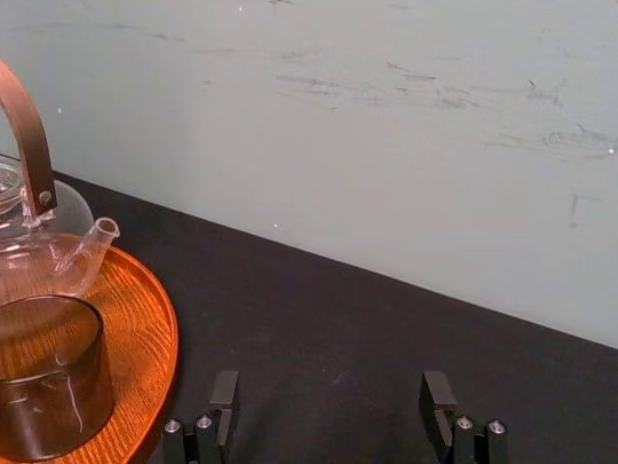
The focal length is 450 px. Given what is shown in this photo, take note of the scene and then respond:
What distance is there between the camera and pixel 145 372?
0.962 ft

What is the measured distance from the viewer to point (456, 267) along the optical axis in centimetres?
40.3

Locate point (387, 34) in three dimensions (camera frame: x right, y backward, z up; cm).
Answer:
(6.1, -35.3, 15.3)

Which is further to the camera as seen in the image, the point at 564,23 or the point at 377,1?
the point at 377,1

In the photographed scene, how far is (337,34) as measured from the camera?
36.9 cm

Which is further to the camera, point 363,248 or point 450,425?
point 363,248

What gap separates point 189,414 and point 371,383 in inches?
4.79

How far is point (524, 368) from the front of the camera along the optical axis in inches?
13.13

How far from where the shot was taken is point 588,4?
0.973 feet

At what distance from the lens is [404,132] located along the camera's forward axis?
376mm

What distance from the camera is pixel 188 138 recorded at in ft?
1.535

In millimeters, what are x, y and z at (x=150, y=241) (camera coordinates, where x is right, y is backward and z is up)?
(-157, -449, -9)

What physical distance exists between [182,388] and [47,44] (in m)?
0.423

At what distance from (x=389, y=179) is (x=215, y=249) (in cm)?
18.2

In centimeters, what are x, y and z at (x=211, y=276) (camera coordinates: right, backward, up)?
(-8.7, -40.3, -4.0)

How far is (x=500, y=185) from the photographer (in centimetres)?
36.1

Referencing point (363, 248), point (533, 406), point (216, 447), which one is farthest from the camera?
point (363, 248)

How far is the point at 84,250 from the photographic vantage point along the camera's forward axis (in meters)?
0.295

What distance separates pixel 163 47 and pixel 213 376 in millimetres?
317

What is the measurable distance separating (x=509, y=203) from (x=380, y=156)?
11.3 cm

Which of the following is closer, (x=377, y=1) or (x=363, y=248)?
(x=377, y=1)

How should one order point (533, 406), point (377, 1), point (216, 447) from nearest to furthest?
1. point (216, 447)
2. point (533, 406)
3. point (377, 1)

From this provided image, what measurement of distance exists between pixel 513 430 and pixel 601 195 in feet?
0.613
